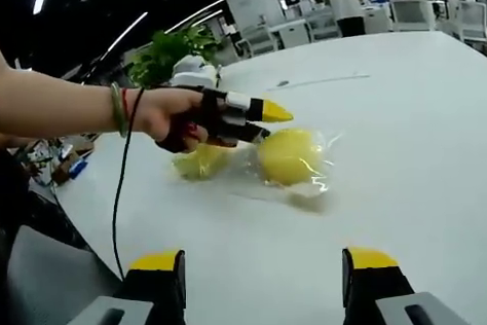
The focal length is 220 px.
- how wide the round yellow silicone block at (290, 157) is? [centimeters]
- 8 cm
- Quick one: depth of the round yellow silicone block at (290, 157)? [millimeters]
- 265 mm
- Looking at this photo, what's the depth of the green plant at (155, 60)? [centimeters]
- 69 cm
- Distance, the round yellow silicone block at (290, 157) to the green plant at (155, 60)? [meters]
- 0.72 m
